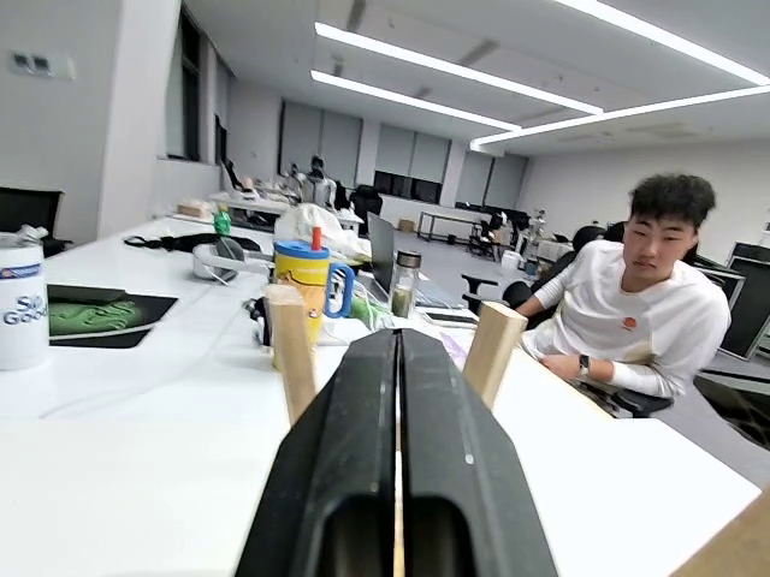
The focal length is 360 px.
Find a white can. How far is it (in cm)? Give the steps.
Pixel: (22, 281)
Edges: (24, 239), (24, 367)
Size in the image = 367 - 239 = 128 px
Real size: about 16.6 cm
Depth = focal length * real size / size in the image = 360 * 16.6 / 128 = 46.7 cm
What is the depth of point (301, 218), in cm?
166.7
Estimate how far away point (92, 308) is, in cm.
67.7
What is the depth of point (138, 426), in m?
0.409
